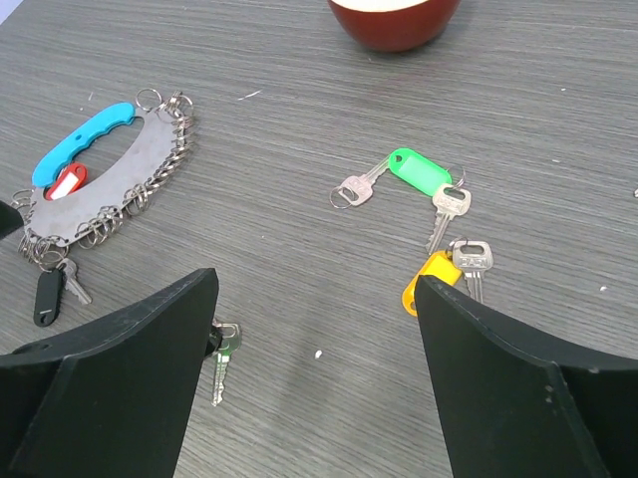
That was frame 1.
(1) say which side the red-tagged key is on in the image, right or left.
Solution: left
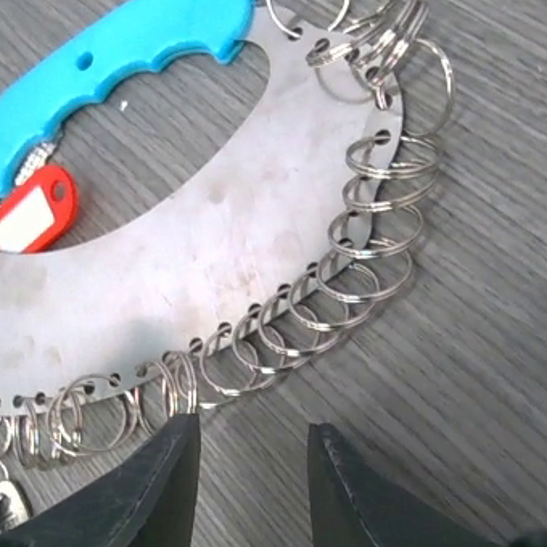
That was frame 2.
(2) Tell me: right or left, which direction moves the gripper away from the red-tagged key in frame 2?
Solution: right
